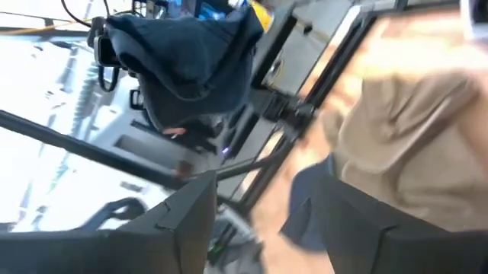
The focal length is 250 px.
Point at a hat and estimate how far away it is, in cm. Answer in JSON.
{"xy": [399, 109], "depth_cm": 45.8}
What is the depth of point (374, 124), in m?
0.464
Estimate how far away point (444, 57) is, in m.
0.453
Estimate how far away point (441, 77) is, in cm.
41.6
